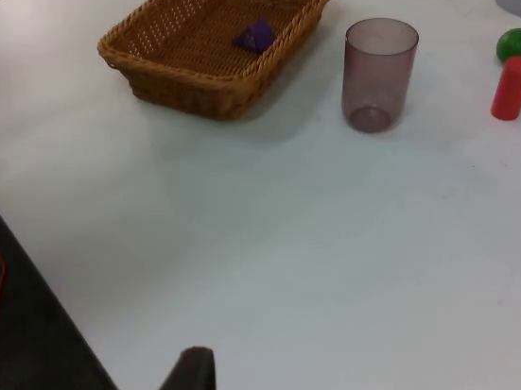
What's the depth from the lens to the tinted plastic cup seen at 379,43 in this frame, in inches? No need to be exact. Roughly 23 in
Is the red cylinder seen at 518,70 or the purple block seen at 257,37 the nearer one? The red cylinder
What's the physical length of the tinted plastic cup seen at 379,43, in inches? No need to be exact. Roughly 4 in
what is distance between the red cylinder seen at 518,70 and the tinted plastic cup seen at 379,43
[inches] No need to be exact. Roughly 6 in
